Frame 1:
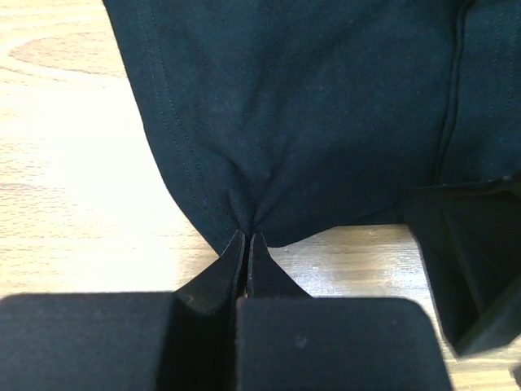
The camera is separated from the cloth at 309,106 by 16.1 cm.
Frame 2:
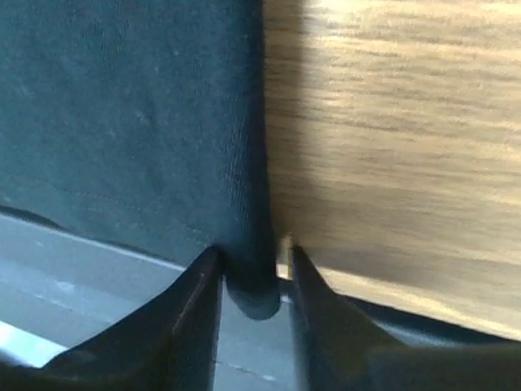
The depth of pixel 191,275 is 12.0 cm.
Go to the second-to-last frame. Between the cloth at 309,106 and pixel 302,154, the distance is 2.4 cm.
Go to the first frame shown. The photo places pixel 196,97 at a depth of 15.7 cm.
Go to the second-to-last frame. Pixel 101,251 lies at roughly 16.7 cm from the camera.
